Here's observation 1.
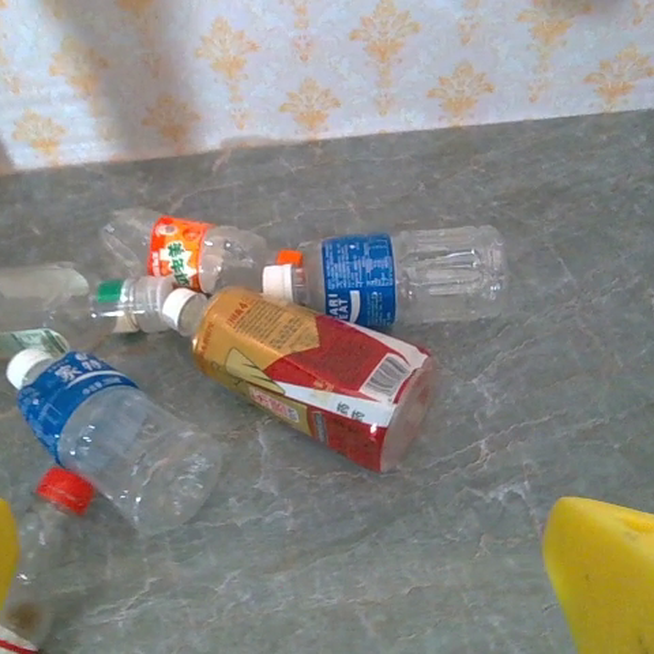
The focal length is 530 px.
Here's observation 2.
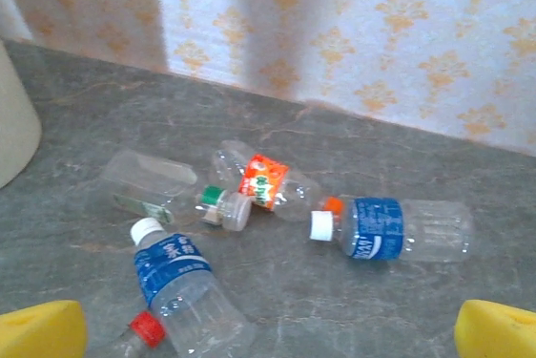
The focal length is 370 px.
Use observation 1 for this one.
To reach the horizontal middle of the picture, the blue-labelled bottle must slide right.
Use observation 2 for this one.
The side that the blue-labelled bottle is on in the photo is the right.
